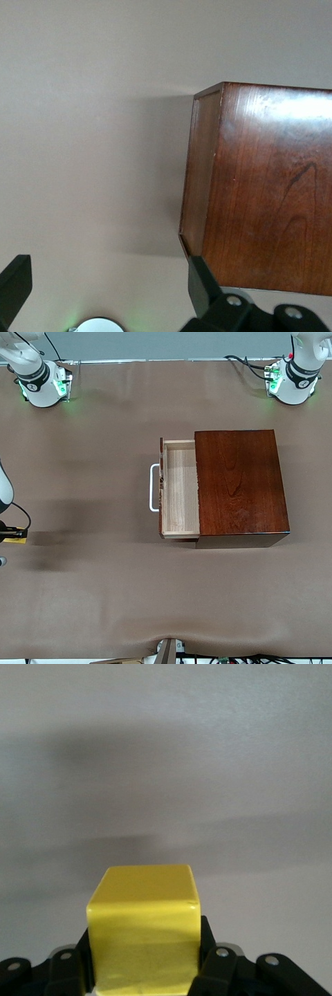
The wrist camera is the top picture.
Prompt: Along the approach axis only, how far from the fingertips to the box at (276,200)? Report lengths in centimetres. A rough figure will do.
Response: It's 27 cm.

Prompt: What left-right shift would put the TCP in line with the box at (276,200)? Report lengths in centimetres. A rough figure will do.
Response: My estimate is 26 cm right.

